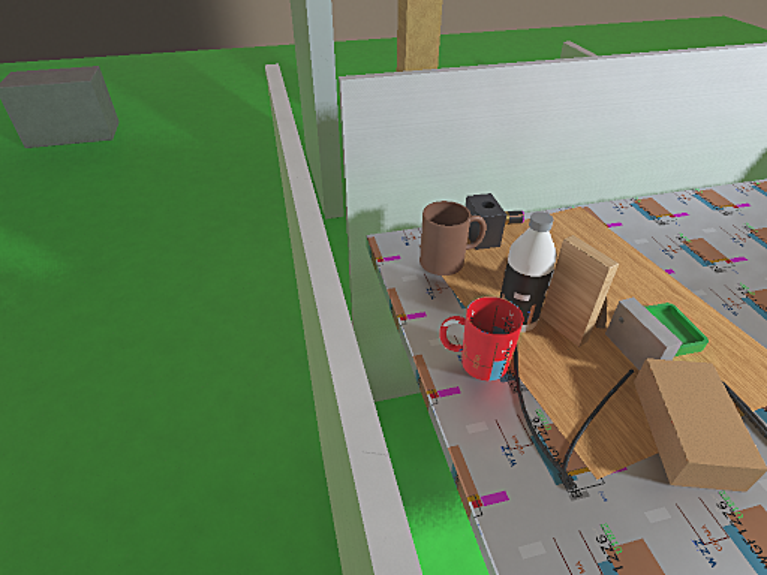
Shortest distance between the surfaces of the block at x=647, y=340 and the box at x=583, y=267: 0.04 m
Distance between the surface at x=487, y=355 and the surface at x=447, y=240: 0.23 m
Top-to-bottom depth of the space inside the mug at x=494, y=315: 0.09 m
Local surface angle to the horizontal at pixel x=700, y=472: 90°
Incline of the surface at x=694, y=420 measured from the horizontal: 0°
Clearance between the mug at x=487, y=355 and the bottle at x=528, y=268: 0.05 m
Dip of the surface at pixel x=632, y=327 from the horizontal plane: 89°
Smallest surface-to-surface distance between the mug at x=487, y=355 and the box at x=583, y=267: 0.10 m
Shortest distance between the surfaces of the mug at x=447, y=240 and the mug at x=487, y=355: 0.16 m
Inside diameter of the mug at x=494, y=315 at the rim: 0.07 m
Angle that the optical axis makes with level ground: 41°
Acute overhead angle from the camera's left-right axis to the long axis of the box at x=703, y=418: 85°
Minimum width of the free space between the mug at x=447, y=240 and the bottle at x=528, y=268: 0.10 m
